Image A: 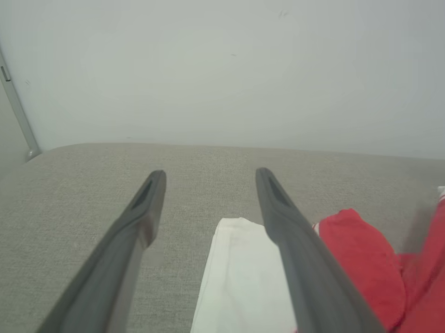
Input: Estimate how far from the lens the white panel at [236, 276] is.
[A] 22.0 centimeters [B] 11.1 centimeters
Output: A
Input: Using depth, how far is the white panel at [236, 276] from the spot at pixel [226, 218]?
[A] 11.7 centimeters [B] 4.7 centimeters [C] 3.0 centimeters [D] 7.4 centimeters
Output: D
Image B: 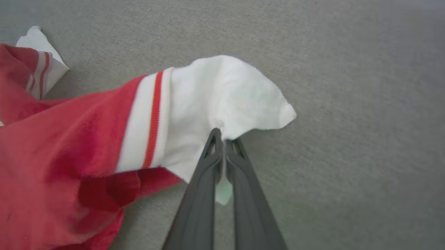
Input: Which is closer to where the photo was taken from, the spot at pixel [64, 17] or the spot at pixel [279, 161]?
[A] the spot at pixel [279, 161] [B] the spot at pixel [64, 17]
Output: A
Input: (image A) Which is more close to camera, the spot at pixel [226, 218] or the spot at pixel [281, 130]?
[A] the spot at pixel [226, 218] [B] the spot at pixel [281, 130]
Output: A
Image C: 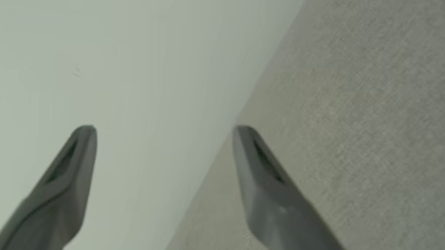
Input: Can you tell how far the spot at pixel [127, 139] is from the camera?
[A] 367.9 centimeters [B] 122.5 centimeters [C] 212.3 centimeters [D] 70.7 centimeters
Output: D
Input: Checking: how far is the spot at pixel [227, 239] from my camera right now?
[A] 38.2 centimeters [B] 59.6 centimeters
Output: A
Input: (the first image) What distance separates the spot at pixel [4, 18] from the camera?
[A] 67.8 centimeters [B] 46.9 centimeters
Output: B
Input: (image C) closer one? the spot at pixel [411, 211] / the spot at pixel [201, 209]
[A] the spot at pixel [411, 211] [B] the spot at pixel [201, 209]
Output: A
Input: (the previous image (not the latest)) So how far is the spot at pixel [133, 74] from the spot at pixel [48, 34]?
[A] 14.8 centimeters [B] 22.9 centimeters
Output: A
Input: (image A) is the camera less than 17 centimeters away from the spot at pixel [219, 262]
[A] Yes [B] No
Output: B
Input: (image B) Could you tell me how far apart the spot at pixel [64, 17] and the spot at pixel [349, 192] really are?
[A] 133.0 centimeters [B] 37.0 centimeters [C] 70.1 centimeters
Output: B
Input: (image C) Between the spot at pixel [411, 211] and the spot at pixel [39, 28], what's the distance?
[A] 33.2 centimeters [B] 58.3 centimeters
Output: B
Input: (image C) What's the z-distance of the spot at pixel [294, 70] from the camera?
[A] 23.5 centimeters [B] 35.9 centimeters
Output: B
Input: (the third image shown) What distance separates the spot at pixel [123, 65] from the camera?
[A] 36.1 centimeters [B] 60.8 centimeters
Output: B
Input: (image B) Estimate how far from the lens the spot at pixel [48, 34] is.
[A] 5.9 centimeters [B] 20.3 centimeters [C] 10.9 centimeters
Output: B
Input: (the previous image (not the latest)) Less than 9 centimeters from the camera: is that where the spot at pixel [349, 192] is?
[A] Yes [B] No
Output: B
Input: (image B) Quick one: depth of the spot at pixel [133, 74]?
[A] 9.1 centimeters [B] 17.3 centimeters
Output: B
